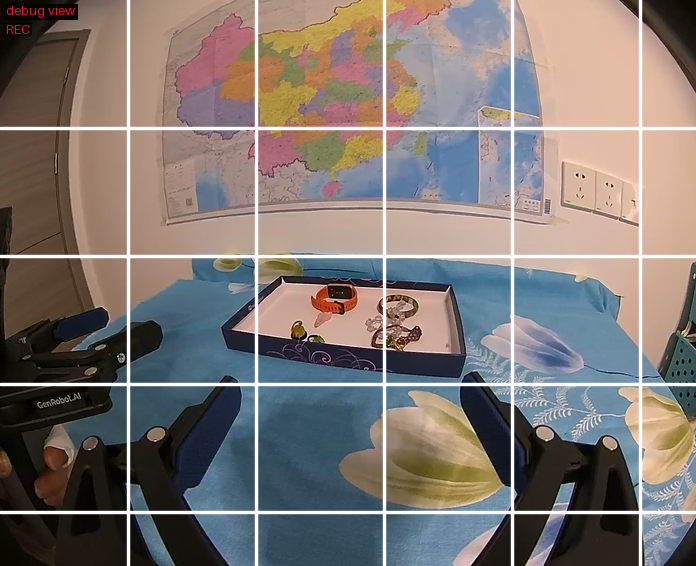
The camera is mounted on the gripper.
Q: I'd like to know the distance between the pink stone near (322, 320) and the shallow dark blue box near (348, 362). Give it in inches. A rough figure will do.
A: About 4 inches.
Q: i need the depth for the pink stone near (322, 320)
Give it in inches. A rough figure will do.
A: Approximately 15 inches.
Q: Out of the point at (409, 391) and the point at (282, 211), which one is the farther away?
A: My answer is the point at (282, 211).
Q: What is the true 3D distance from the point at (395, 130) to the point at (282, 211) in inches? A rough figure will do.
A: Straight line: 11 inches.
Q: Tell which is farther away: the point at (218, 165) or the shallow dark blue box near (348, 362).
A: Farther: the point at (218, 165)
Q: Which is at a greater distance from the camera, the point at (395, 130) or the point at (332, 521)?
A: It would be the point at (395, 130).
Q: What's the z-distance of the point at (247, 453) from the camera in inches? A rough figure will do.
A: Around 7 inches.
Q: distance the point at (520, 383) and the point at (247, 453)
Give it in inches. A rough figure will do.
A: Around 11 inches.
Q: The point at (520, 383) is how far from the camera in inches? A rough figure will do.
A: 9 inches or so.
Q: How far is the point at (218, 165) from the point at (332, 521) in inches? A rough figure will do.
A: It's about 26 inches.
